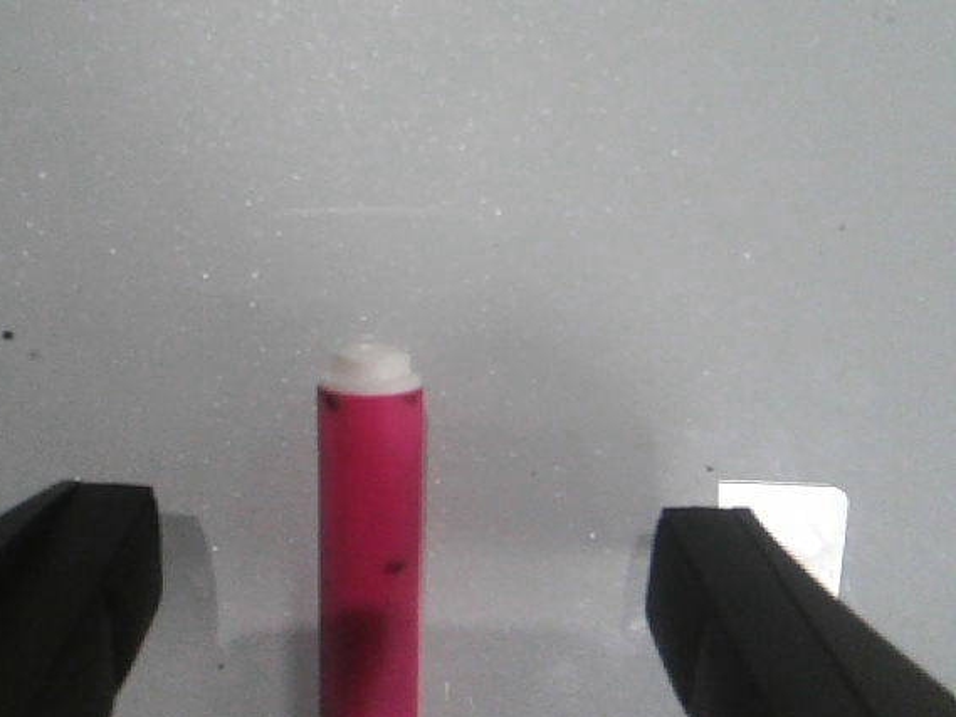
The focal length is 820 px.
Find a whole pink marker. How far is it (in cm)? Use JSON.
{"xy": [372, 420], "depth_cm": 11.9}
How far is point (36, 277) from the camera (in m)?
0.130
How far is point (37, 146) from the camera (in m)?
0.127
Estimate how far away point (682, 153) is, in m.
0.129
